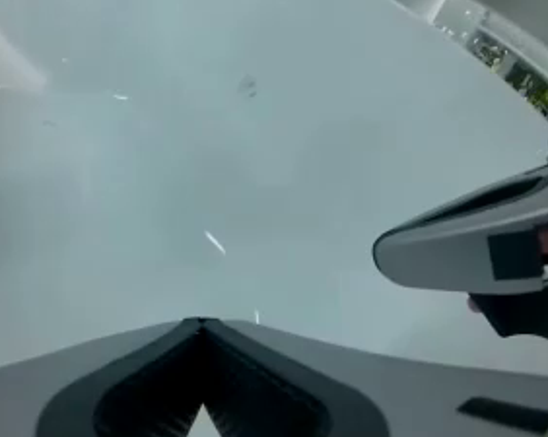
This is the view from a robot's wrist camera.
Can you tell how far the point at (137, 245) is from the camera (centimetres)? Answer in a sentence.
I'd say 40.2 cm.
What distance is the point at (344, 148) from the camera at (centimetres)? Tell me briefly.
35.9 cm from the camera.
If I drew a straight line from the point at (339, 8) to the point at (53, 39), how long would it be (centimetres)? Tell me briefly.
Straight line: 57.7 cm.
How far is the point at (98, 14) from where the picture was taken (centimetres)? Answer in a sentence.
I'd estimate 45.6 cm.
